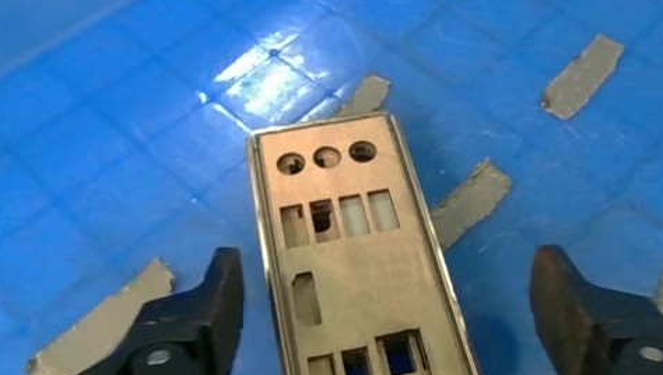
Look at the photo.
How far away from the viewer does the spot at column 623, row 87 sit?
[1] 5.8 in
[2] 9.7 in
[3] 16.4 in
[2] 9.7 in
How far away from the viewer does the spot at column 551, row 217 sit?
[1] 13.9 in
[2] 8.4 in
[2] 8.4 in
How far away from the viewer does the plate at column 368, row 316 sit?
[1] 13.8 in
[2] 9.7 in
[3] 6.9 in
[4] 4.8 in
[3] 6.9 in
How far away from the viewer does the spot at column 211, row 23 sit?
[1] 5.1 in
[2] 2.4 in
[3] 11.0 in
[4] 1.1 in
[3] 11.0 in
How far away from the viewer does the spot at column 100, row 142 sit?
[1] 9.6 in
[2] 5.0 in
[1] 9.6 in
How far away from the viewer does the spot at column 133, row 294 sit?
[1] 5.1 in
[2] 8.1 in
[2] 8.1 in
